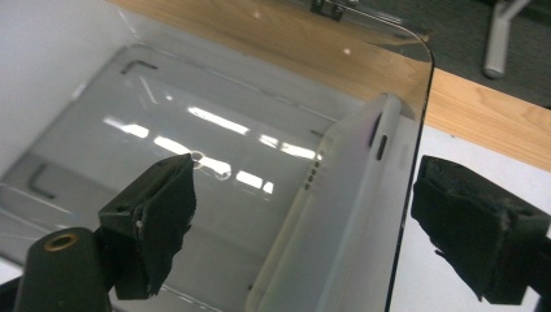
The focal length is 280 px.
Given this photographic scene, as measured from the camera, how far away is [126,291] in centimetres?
7.0

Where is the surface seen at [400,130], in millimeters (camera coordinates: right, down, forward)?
(66, -13, 148)

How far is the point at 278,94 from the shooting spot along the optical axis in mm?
244

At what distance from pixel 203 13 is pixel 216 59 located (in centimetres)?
7.2

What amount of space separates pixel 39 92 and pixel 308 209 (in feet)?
0.750

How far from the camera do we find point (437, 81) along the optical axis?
0.986ft

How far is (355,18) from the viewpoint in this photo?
0.529ft

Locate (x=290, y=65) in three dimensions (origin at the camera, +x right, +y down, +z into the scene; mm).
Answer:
(15, -85, 268)

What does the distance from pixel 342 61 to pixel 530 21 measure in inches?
65.42

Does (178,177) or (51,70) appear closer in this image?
(178,177)

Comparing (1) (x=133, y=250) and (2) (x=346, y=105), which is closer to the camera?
(1) (x=133, y=250)

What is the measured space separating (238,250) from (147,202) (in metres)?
0.132

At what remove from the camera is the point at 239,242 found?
0.190 meters

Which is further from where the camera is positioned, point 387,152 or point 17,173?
point 17,173

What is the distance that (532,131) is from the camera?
28.4cm

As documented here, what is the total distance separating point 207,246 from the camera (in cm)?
18.7

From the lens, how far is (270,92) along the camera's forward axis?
24.4 cm

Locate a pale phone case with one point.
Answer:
(332,215)
